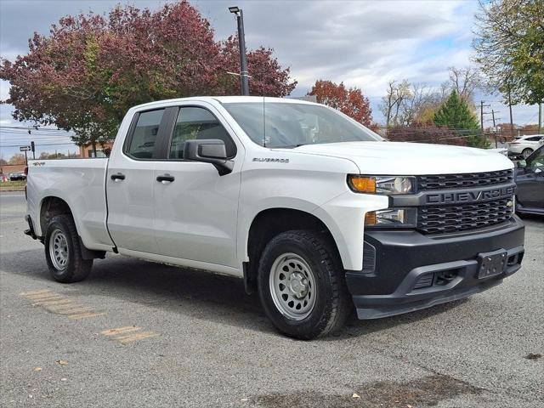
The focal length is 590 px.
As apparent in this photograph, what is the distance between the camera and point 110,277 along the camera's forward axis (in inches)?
297

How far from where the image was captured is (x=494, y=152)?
508 cm

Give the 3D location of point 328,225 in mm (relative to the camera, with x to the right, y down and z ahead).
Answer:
(408, 157, 4270)

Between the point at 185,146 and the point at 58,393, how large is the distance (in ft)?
7.05

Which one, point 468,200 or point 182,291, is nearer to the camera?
point 468,200

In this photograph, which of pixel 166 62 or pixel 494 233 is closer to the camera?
pixel 494 233

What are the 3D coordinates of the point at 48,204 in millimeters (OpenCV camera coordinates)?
(-2810, 5, 7445)

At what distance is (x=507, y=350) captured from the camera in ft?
13.9

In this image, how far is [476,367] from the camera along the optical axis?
393cm

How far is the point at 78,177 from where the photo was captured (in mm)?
6691

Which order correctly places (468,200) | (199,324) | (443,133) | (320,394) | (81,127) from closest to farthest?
(320,394), (468,200), (199,324), (81,127), (443,133)

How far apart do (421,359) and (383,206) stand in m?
1.10

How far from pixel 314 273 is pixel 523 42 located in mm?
17831

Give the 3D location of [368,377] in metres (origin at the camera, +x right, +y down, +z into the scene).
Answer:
(0.62, 1.12, 3.82)

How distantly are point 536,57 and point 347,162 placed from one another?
16858mm

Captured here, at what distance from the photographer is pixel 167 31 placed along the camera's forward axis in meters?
25.0

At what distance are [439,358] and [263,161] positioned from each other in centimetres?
198

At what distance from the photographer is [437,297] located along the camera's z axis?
439cm

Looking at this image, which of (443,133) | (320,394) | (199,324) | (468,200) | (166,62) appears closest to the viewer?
(320,394)

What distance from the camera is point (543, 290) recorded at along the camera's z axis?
5.96 metres

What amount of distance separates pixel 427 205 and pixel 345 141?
4.66ft

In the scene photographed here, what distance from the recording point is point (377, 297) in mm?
4176

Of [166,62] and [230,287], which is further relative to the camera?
[166,62]
